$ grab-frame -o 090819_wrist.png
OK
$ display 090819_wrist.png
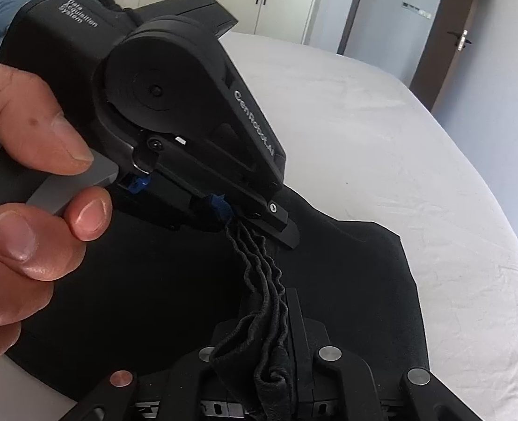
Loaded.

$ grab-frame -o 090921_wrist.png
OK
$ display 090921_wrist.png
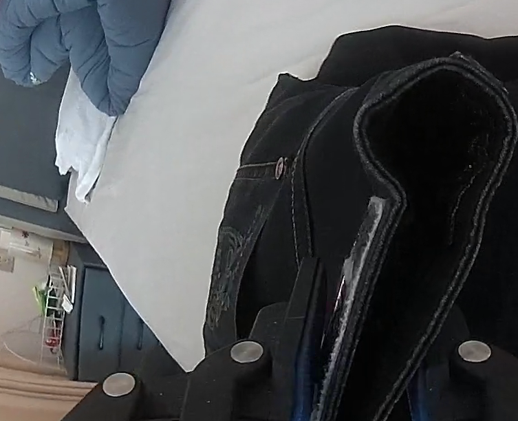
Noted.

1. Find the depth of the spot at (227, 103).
Approx. 0.54 meters
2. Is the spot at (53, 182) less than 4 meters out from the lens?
Yes
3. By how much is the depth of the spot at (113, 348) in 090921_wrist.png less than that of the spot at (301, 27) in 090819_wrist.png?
0.37 meters
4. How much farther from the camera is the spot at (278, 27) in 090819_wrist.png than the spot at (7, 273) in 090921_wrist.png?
0.32 meters
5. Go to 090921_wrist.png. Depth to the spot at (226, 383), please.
Approx. 0.08 meters
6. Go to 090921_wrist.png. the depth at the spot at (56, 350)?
Approx. 1.87 meters
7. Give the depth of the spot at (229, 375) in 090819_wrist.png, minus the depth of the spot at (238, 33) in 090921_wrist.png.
-0.48 meters
